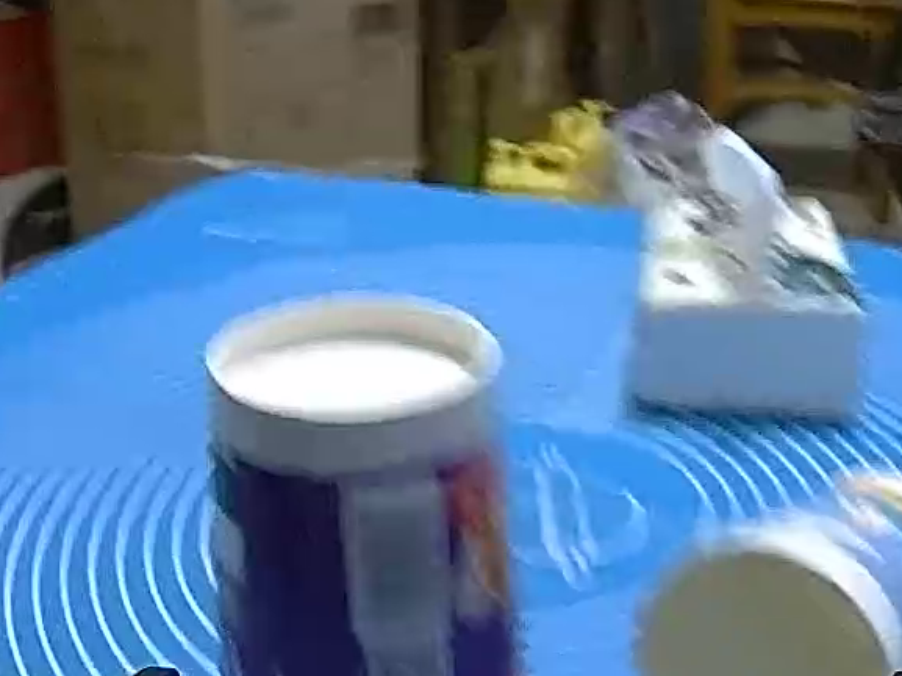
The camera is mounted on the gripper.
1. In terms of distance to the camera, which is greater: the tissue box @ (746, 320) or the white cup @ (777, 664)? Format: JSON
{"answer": "tissue box"}
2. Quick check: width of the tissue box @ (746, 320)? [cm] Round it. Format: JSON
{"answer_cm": 9}
